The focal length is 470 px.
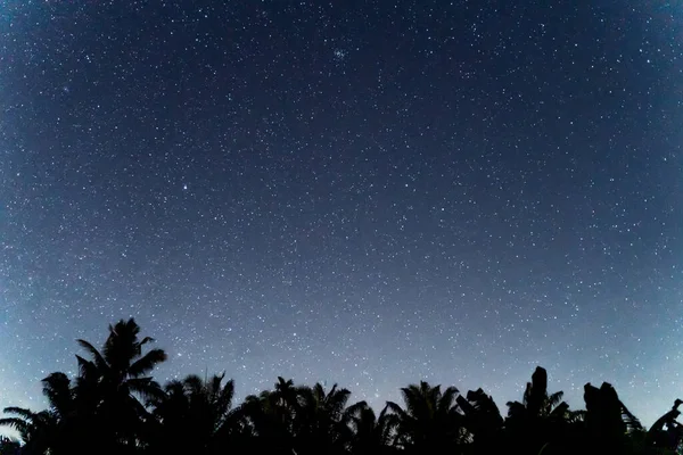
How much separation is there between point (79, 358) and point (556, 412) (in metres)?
22.4

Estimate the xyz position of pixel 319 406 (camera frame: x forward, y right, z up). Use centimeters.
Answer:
(2633, -124, -999)

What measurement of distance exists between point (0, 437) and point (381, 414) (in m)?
23.5

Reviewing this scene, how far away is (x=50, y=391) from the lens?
79.9ft

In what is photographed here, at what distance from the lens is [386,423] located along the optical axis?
27.4m

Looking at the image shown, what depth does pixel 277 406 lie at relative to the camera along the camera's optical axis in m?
26.1

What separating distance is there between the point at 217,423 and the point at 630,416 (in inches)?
717

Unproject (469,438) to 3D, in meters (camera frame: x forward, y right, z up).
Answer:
(27.27, 7.39, -12.18)

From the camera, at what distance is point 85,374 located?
22609 mm

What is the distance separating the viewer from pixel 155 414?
23.2 metres

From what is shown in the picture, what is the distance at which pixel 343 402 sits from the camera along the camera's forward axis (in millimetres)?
26500

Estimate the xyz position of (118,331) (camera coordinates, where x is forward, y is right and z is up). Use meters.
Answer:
(23.81, -11.21, -5.25)

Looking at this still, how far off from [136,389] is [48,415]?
9.35 meters

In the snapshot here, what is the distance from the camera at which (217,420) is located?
23.3 meters

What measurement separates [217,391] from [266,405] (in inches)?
121

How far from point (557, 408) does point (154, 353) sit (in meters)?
19.5

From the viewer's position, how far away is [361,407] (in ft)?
88.0

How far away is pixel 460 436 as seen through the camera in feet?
86.8
